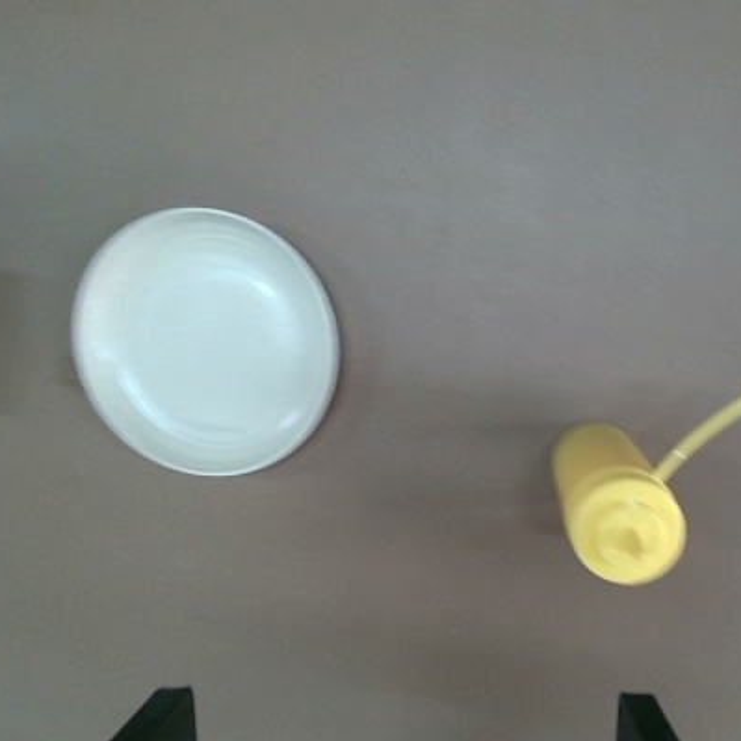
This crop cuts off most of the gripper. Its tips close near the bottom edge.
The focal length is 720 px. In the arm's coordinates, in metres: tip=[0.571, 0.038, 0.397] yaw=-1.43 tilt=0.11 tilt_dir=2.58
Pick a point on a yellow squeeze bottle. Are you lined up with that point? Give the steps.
Yellow squeeze bottle: at (623, 515)
Where the gripper would land: (476, 422)
Error right in the image ≈ 0.087 m
Error up in the image ≈ -0.025 m
Image right, in the arm's axes = (cos(yaw), sin(yaw)) = (cos(-1.43), sin(-1.43)) = (0.140, -0.990)
Image up, in the arm's axes = (-sin(yaw), cos(yaw)) = (0.990, 0.140)
Move = error right * image right + error up * image up = 0.087 * (0.140, -0.990) + (-0.025) * (0.990, 0.140) = (-0.013, -0.090) m
Target = tip + move = (0.571, 0.038) + (-0.013, -0.090) = (0.558, -0.052) m
Distance to move = sqrt((-0.013)^2 + (-0.090)^2) = 0.091 m
Lined up (within 0.02 m)? 0.091 >= 0.02, so no
